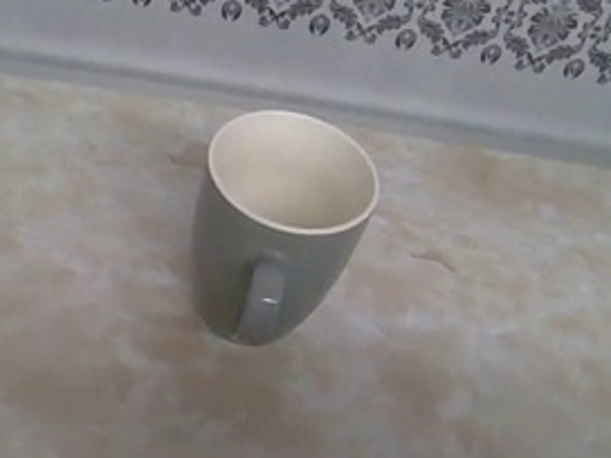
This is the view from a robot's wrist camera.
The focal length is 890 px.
Along the camera's viewing axis, point (10, 333) is 432 millimetres out.
Compared with point (162, 427), point (605, 41) is farther from the lens by 232 millimetres.
The segment joining point (86, 340) and point (50, 205) has a length of 99 millimetres.
The actual distance between point (605, 41) and point (162, 427) is close to 412 millimetres.
Point (86, 340) appears at a camera distance of 441 millimetres.
